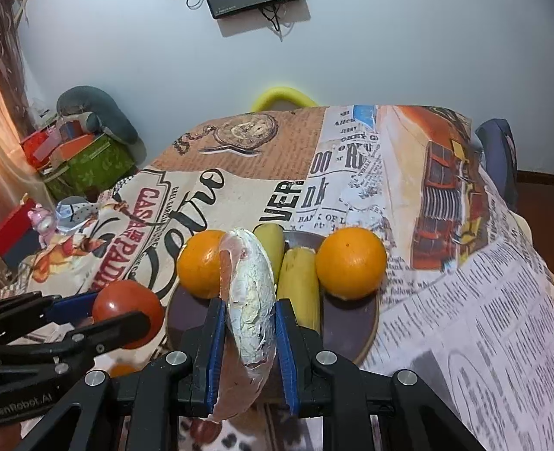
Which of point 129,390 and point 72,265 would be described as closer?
point 129,390

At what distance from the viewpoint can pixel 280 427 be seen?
0.154m

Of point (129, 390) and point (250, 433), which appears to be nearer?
point (129, 390)

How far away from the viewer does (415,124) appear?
1.310 ft

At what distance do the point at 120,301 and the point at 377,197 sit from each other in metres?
0.300

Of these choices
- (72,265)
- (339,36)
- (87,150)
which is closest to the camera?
(72,265)

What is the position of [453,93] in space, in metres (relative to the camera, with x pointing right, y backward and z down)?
(0.857, -0.958, -0.635)

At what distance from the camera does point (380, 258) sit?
206mm

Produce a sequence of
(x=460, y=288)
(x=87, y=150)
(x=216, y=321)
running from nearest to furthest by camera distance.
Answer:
1. (x=216, y=321)
2. (x=460, y=288)
3. (x=87, y=150)

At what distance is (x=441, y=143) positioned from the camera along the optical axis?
368 millimetres

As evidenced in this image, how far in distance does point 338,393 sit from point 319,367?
1.2cm

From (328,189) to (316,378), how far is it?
0.306 meters

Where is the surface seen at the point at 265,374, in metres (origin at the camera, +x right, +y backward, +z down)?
(-0.004, -0.108, 0.067)

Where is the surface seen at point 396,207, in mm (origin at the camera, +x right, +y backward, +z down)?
(146, -303, -24)

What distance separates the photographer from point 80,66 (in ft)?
3.625

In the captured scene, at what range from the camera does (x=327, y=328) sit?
214mm

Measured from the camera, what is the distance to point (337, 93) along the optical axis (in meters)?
1.117

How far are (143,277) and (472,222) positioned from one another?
41.6cm

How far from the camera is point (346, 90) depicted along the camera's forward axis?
1100mm

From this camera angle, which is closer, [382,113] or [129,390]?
[129,390]

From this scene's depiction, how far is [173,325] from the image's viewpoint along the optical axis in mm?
218

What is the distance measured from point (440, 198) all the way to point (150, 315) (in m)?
0.342

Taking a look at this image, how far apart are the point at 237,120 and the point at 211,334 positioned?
0.543 metres
